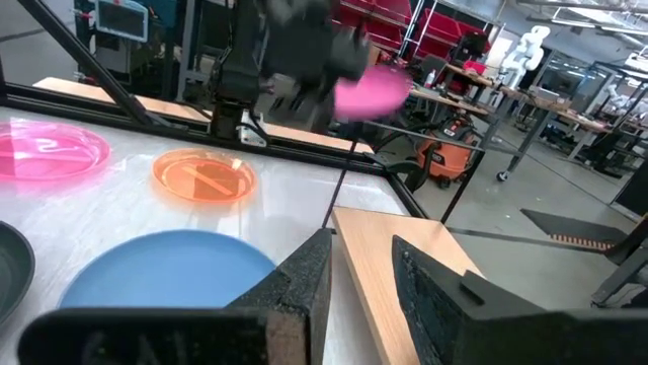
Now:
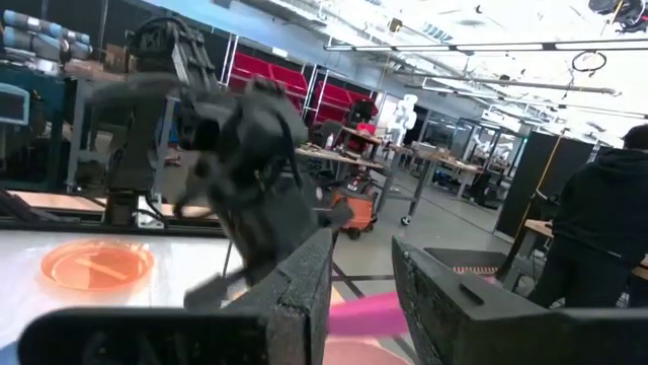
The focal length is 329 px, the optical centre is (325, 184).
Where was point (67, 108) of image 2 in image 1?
[178, 26]
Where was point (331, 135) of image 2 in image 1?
[433, 72]
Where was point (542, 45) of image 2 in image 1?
out of view
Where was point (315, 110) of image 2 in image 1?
[416, 42]
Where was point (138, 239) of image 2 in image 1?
[241, 155]
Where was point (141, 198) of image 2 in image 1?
[245, 112]
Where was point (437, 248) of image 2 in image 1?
[536, 212]
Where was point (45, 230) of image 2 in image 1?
[157, 134]
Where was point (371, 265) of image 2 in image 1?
[455, 217]
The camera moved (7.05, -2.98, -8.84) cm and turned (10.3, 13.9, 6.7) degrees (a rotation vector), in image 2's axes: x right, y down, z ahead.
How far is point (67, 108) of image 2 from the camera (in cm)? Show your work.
In image 1: (178, 26)
Lens distortion: small
Without the rotation = (178, 26) rotated by (-10.3, -13.9, -6.7) degrees = (66, 99)
Parallax in y = 99 − 108 = -9 px, too small to triangulate
Estimated depth ≈ 222.4 cm
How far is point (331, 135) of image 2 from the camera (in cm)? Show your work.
In image 1: (433, 72)
Lens distortion: small
Without the rotation = (433, 72) rotated by (-10.3, -13.9, -6.7) degrees = (338, 132)
Parallax in x = 338 − 331 = 7 px, too small to triangulate
Estimated depth ≈ 363.3 cm
